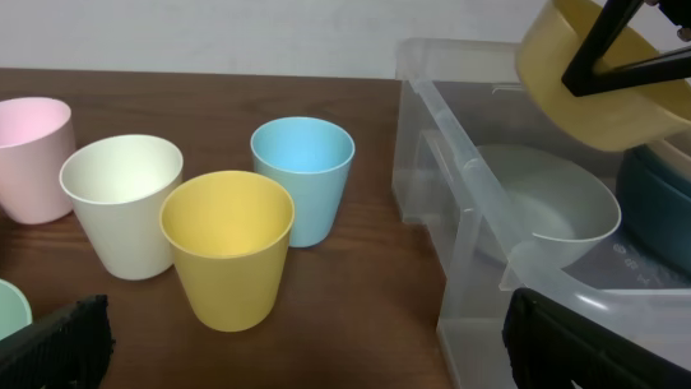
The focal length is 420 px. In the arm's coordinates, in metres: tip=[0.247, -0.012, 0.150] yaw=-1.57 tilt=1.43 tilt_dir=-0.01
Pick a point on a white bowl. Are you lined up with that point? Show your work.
White bowl: at (565, 203)
Where the gripper would land if lowered straight down: below the image
Gap right in the image ≈ 0.241 m
Gap up in the image ≈ 0.219 m
Image right, in the arm's axes = (cos(yaw), sin(yaw)) = (cos(-1.57), sin(-1.57)) = (0.001, -1.000)
Image up, in the arm's axes = (-sin(yaw), cos(yaw)) = (1.000, 0.001)
Move = gap right × image right + gap up × image up = 0.241 × (0.001, -1.000) + 0.219 × (1.000, 0.001) = (0.219, -0.241) m
Goal = tip + move = (0.247, -0.012) + (0.219, -0.241) = (0.466, -0.253) m
Distance to move = √(0.219² + (-0.241)²) = 0.326 m
Lined up (within 0.02 m)? 0.326 ≥ 0.02, so no
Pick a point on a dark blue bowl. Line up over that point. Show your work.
Dark blue bowl: at (663, 216)
Where the gripper would land if lowered straight down: below the image
Gap right in the image ≈ 0.279 m
Gap up in the image ≈ 0.173 m
Image right, in the arm's axes = (cos(yaw), sin(yaw)) = (cos(-1.57), sin(-1.57)) = (0.001, -1.000)
Image up, in the arm's axes = (-sin(yaw), cos(yaw)) = (1.000, 0.001)
Move = gap right × image right + gap up × image up = 0.279 × (0.001, -1.000) + 0.173 × (1.000, 0.001) = (0.173, -0.279) m
Goal = tip + move = (0.247, -0.012) + (0.173, -0.279) = (0.420, -0.291) m
Distance to move = √(0.173² + (-0.279)²) = 0.328 m
Lined up before the move (within 0.02 m)? 0.328 ≥ 0.02, so no
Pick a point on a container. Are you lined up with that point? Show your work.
Container: at (468, 109)
Where the gripper would land if lowered straight down: below the image
Gap right in the image ≈ 0.157 m
Gap up in the image ≈ 0.277 m
Image right, in the arm's axes = (cos(yaw), sin(yaw)) = (cos(-1.57), sin(-1.57)) = (0.001, -1.000)
Image up, in the arm's axes = (-sin(yaw), cos(yaw)) = (1.000, 0.001)
Move = gap right × image right + gap up × image up = 0.157 × (0.001, -1.000) + 0.277 × (1.000, 0.001) = (0.277, -0.157) m
Goal = tip + move = (0.247, -0.012) + (0.277, -0.157) = (0.524, -0.169) m
Distance to move = √(0.277² + (-0.157)²) = 0.318 m
Lined up (within 0.02 m)? 0.318 ≥ 0.02, so no
